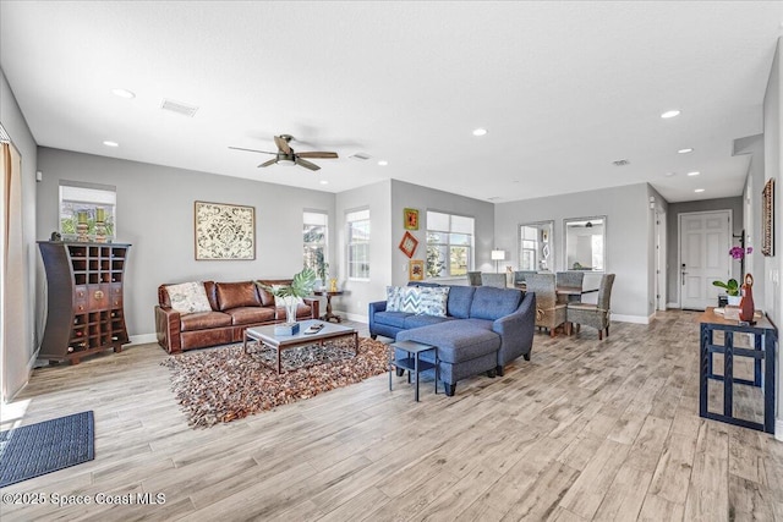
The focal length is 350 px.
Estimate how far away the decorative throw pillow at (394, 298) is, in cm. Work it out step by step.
Edges: (396, 285), (391, 311)
Physical size ≈ 39.3 cm
Size in the image = √((396 − 391)² + (311 − 285)²) = 26 px
Distance from the camera = focal length × physical size / size in the image = 350 × 39.3 / 26 = 529.0 cm
